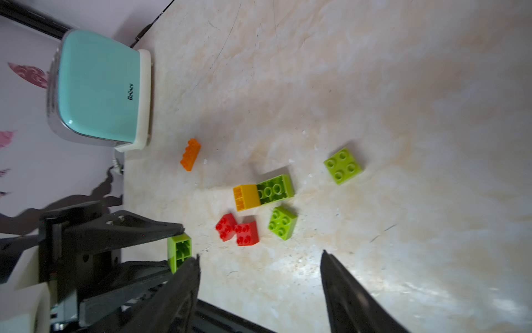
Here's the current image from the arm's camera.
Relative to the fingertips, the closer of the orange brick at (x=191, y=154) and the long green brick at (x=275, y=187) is the long green brick.
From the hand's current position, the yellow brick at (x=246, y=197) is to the left.
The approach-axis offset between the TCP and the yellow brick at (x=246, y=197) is 15 cm.
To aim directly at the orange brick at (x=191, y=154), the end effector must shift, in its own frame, down.
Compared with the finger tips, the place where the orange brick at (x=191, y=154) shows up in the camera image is higher.
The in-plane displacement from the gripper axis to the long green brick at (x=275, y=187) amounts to 2 cm to the right and 7 cm down.
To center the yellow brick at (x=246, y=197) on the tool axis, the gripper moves 2 cm to the left and 7 cm down.
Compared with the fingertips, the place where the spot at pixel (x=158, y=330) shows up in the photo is lower.
